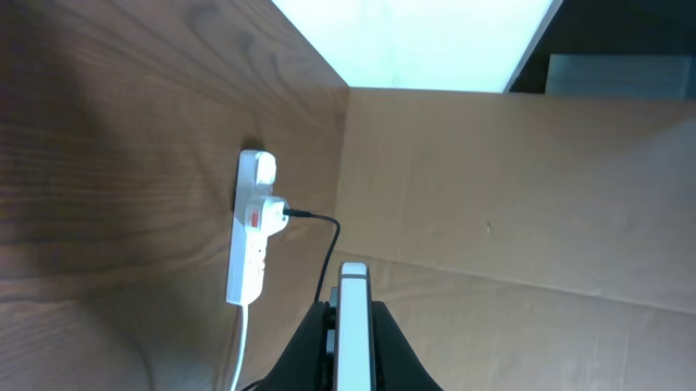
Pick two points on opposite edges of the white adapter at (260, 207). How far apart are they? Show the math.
True size ≈ 20.8 cm
Edge pixels: (252, 301), (266, 152)
Apparent size = √((266 - 252)² + (301 - 152)²) = 150 px
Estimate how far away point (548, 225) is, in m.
0.738
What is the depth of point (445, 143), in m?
0.804
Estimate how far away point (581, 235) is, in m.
0.719
